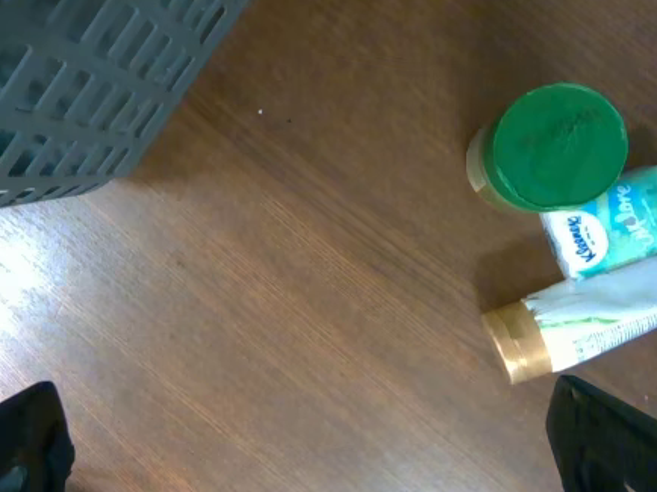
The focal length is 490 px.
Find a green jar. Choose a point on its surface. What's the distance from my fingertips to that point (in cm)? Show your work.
Where the fingertips would meet: pixel (306, 406), depth ≈ 9.5 cm
Green jar: pixel (545, 156), depth ≈ 25.2 cm
Forward = object depth - fingertip depth = 25.2 - 9.5 = 15.7 cm
Right of the fingertips ≈ 12.1 cm
Down from the fingertips ≈ -7.3 cm
Total distance = sqrt(forward^2 + right^2 + down^2) = sqrt(15.7^2 + 12.1^2 + (-7.3)^2) = 21.1 cm
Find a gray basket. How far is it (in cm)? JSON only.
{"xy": [14, 64], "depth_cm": 18.3}
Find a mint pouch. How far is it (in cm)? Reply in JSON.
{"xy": [630, 224], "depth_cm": 29.7}
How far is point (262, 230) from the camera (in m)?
0.363
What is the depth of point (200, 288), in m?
0.372
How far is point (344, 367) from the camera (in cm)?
35.8
